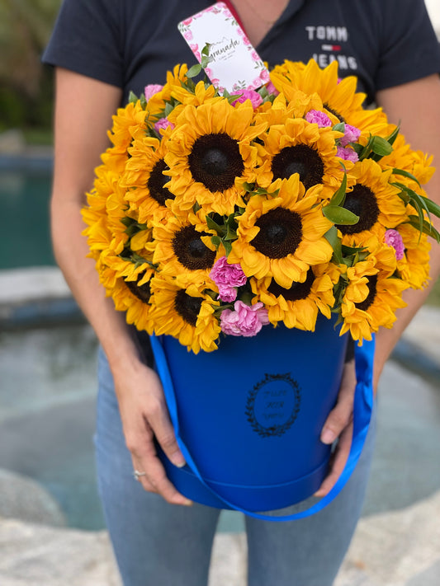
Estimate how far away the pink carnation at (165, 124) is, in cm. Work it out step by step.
Edge pixels: (154, 128), (173, 125)
Physical size ≈ 2.4 cm
Size in pixels = sqrt((173 - 154)^2 + (128 - 125)^2) = 19 px
Focal length ≈ 560 px
Distance from the camera = focal length * physical size / size in pixels = 560 * 2.4 / 19 = 70.7 cm
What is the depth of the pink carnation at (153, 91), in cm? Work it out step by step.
Edge pixels: (145, 99), (162, 85)
Physical size ≈ 3.0 cm
Size in pixels = sqrt((162 - 145)^2 + (99 - 85)^2) = 22 px
Distance from the camera = focal length * physical size / size in pixels = 560 * 3.0 / 22 = 76.4 cm
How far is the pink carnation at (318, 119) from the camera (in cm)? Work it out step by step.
Edge pixels: (306, 113), (331, 125)
Physical size ≈ 3.3 cm
Size in pixels = sqrt((331 - 306)^2 + (125 - 113)^2) = 28 px
Distance from the camera = focal length * physical size / size in pixels = 560 * 3.3 / 28 = 66.0 cm
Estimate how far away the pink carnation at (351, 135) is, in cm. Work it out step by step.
Edge pixels: (348, 124), (343, 146)
Physical size ≈ 2.9 cm
Size in pixels = sqrt((348 - 343)^2 + (146 - 124)^2) = 23 px
Distance from the camera = focal length * physical size / size in pixels = 560 * 2.9 / 23 = 70.6 cm
